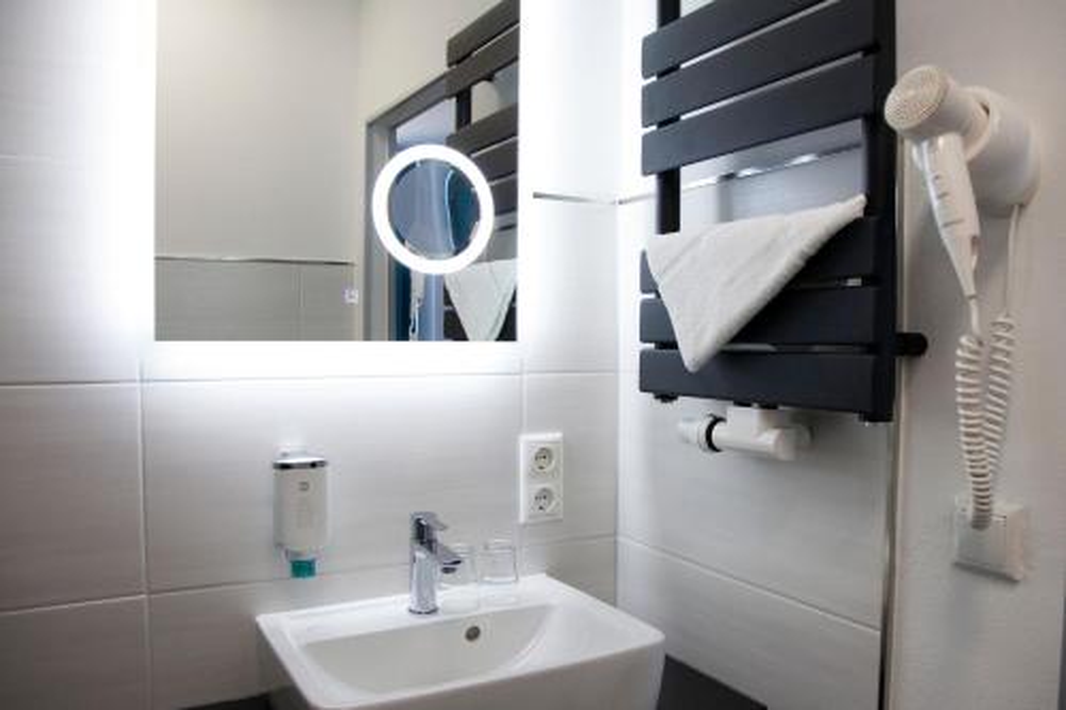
Give the depth of the coiled hair dryer cord relative to the camera.
=> 1.22 m.
Of the white folded towel @ column 736, row 271 and the drinking glass @ column 459, row 581, which lies nearer to the camera?
=> The white folded towel.
The wall-mounted soap dispenser closer than 1 m to the lens?
=> No.
